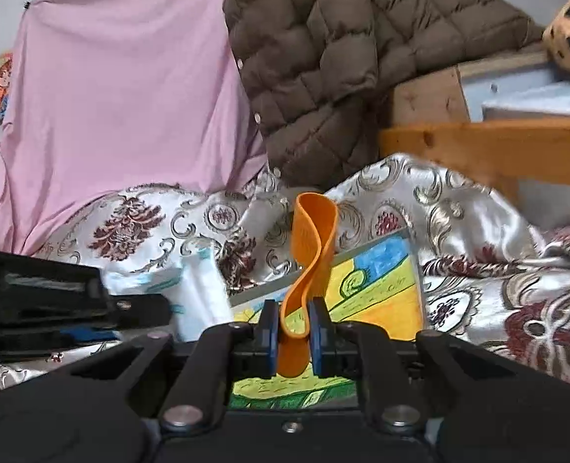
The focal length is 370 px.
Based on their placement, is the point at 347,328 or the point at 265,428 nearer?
the point at 265,428

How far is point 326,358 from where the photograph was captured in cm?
9.6

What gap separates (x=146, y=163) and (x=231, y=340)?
96.9 cm

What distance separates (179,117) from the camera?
968mm

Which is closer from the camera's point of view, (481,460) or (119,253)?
(481,460)

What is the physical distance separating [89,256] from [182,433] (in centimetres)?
71.9

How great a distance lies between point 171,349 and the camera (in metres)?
0.092

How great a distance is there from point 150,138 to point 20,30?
0.740 meters

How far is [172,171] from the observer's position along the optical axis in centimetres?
97.3

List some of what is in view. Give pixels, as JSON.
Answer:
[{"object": "limp orange strip", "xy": [309, 258]}, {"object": "drawing", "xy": [376, 288]}, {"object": "white packet", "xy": [201, 288]}, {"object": "bed", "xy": [569, 317]}]

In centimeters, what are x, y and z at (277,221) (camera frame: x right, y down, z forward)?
(-1.4, -1.9, 67.9)

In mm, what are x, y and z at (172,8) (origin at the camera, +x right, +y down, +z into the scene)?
(-347, -669, 942)

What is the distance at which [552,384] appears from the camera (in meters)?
0.056

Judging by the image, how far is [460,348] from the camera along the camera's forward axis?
0.271ft

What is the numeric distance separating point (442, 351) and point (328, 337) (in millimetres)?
34

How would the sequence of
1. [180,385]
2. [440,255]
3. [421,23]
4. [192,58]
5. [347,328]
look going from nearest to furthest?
1. [180,385]
2. [347,328]
3. [440,255]
4. [421,23]
5. [192,58]

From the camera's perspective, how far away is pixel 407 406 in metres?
0.059

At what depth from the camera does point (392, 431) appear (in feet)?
0.177
